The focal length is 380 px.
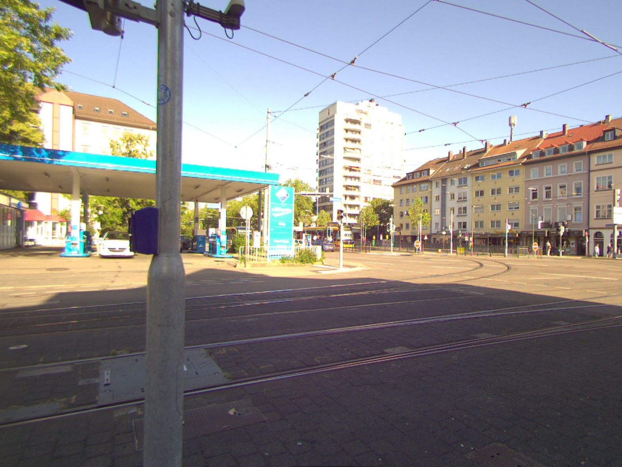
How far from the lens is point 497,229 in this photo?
64.1 metres

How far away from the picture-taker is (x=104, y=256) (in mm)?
20966

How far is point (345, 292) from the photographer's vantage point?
9.33m

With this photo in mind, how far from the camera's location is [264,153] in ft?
107

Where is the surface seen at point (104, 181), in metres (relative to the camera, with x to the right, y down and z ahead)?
(-14.14, -3.39, 27.25)

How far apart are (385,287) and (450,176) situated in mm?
71134

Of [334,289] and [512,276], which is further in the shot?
[512,276]

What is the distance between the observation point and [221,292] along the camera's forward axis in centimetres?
922

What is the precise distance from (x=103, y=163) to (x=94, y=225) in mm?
41829

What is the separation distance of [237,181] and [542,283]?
18779mm

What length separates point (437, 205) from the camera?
78555 mm

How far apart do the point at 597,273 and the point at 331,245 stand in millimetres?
33148

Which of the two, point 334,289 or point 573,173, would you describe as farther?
point 573,173

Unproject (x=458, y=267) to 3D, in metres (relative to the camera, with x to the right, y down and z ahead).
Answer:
(7.07, 1.56, 17.91)

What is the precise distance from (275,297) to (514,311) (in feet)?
16.1

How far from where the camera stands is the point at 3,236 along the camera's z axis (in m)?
32.3

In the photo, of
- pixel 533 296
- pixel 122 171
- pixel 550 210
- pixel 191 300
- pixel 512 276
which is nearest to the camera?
pixel 191 300

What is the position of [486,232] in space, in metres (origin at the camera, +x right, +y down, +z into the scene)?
(30.92, -0.09, 65.90)

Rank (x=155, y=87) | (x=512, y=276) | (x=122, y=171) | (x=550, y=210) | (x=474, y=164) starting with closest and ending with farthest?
(x=155, y=87) < (x=512, y=276) < (x=122, y=171) < (x=550, y=210) < (x=474, y=164)

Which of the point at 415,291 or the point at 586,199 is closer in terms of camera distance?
the point at 415,291

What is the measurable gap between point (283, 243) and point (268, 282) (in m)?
8.39

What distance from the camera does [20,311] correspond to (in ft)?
22.5

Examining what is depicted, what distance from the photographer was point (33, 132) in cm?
4604
